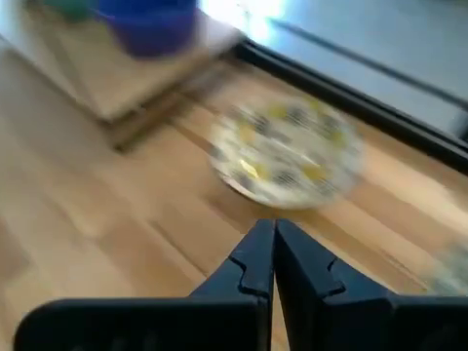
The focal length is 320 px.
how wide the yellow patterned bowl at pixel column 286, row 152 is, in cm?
Roughly 12.1 cm.

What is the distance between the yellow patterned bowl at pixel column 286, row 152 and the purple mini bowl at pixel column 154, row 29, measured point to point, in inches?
approx 6.9 in

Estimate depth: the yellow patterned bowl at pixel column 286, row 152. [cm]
Depth: 30.1 cm.

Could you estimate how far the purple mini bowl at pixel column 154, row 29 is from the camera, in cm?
It's about 30.9 cm away.

